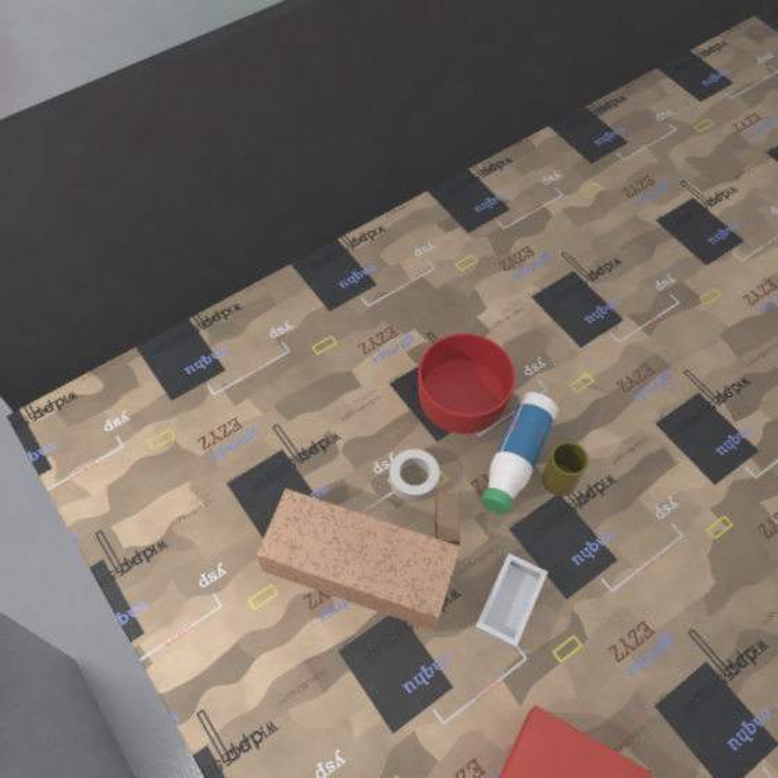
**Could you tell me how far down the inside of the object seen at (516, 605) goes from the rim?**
1.5 centimeters.

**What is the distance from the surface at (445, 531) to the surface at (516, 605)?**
9.9 centimeters.

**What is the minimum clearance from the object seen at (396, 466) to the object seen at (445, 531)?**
0.6 centimeters.

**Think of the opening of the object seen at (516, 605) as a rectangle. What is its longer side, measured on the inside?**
7.0 centimeters.

